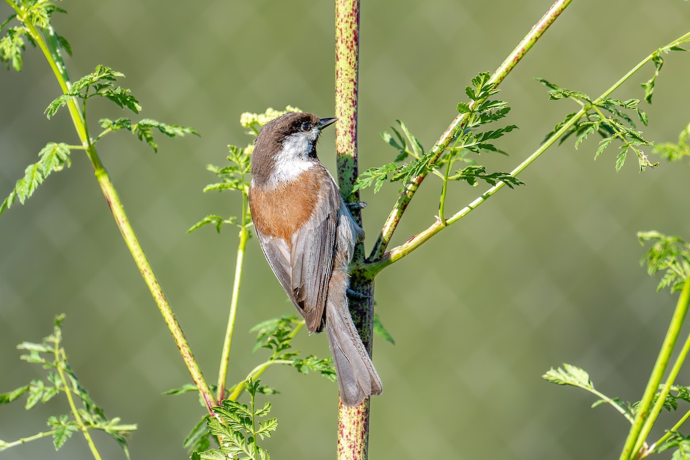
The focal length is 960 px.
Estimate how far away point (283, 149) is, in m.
0.444
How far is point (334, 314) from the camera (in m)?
0.376
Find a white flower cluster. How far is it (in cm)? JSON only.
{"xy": [263, 117], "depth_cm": 35.0}
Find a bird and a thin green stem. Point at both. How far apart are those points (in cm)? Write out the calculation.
Bird: at (309, 241), depth ≈ 40.7 cm
Thin green stem: at (234, 304), depth ≈ 31.2 cm
Difference in the image plane ≈ 2.9 cm
Depth difference = 40.7 - 31.2 = 9.5 cm
Straight-line distance = √(difference in the image plane² + depth difference²) = √(2.9² + 9.5²) = 9.9 cm
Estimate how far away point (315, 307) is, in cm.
37.7
